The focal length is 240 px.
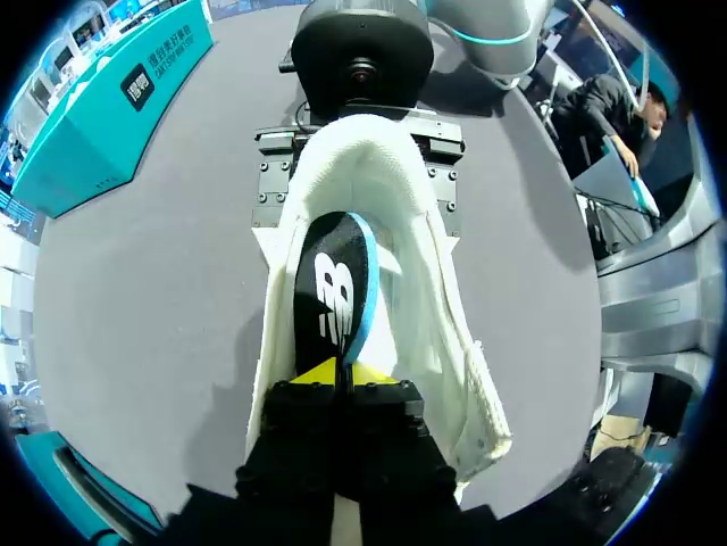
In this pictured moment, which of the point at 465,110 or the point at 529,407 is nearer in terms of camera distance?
the point at 529,407

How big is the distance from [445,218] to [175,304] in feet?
0.705

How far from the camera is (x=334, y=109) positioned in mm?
123

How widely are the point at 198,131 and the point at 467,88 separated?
372mm

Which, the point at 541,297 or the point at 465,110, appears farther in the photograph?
the point at 465,110

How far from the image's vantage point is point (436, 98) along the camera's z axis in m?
0.236

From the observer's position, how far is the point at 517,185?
0.713ft

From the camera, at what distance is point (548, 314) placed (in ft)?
0.619

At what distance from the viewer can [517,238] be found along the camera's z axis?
0.662ft

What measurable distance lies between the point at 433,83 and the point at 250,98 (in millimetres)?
242

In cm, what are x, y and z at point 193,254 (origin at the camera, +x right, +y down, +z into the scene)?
(-13.7, -1.5, 17.1)

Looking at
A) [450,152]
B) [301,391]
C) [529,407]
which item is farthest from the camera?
[529,407]

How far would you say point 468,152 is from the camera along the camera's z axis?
0.717 ft

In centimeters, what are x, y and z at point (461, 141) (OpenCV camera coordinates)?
(6.6, -8.1, 12.3)

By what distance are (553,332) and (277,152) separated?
0.983 ft

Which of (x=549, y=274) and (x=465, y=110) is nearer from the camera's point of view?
(x=549, y=274)

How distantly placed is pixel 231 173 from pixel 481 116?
30.9 centimetres

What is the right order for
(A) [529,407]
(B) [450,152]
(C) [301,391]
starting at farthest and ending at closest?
(A) [529,407] > (B) [450,152] > (C) [301,391]

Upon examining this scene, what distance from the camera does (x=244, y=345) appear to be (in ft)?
0.528

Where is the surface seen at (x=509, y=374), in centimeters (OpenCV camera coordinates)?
(14.1, 9.4, 17.3)

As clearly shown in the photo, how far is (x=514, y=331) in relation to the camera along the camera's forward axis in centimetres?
18.1

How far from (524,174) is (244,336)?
1.115ft

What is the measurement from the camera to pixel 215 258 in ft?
0.564
